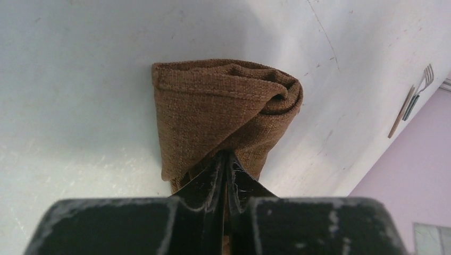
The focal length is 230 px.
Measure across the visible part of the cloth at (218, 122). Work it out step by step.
True size ≈ 7.5 cm
Endpoints: (158, 128), (294, 115)
Size in pixels = sqrt((294 - 158)^2 + (128 - 115)^2) = 137 px
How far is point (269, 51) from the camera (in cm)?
14.6
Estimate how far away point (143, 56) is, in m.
0.098
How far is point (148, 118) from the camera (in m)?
0.117
